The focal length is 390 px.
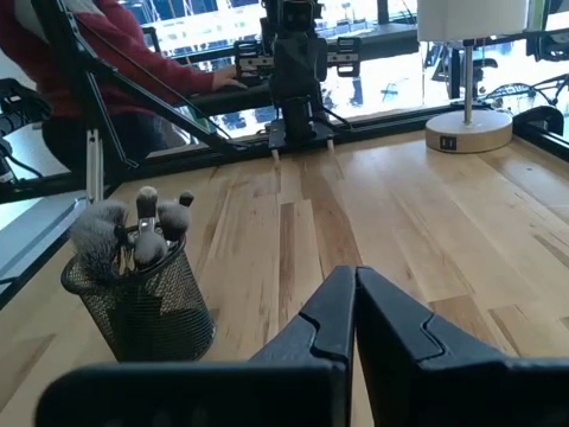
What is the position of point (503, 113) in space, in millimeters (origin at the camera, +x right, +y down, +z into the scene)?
(378, -173, 627)

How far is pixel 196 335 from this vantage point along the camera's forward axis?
1.056 feet

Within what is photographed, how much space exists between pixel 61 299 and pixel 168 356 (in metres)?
0.21

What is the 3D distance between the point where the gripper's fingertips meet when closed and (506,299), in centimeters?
26.3

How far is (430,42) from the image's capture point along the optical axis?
0.55m

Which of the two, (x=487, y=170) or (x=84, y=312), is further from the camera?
(x=487, y=170)

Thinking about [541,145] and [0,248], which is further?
[0,248]

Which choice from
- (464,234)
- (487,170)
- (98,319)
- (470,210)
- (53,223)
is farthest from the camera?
(53,223)

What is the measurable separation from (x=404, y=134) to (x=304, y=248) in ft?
1.31

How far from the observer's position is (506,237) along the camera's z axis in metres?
0.38

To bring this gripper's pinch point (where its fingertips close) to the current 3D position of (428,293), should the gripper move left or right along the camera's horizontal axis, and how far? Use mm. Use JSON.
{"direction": "right", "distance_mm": 107}

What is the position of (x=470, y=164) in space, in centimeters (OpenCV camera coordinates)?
(27.9, -7.4, 55.1)

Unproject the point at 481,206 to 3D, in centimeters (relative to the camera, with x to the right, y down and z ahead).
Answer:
(23.7, -0.8, 43.8)

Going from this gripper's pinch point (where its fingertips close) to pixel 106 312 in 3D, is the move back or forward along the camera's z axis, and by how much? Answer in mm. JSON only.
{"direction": "forward", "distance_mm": 172}

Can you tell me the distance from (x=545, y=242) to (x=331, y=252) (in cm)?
21.8

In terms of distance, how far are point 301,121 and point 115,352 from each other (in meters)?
0.53

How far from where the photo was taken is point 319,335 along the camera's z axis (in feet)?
0.21

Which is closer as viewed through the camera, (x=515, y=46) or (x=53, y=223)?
(x=53, y=223)

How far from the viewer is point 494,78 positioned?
2.95 m

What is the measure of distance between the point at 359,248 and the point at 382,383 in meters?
0.35

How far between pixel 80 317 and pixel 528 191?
52.9cm

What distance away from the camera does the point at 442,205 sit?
1.509 ft

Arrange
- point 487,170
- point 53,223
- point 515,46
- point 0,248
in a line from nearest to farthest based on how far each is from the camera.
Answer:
1. point 487,170
2. point 0,248
3. point 53,223
4. point 515,46

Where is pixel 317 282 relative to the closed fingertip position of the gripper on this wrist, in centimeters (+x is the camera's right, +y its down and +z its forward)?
(1.2, 5.0, 27.3)

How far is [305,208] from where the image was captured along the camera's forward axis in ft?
1.75

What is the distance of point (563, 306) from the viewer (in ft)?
0.93

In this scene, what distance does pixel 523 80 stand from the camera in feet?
10.12
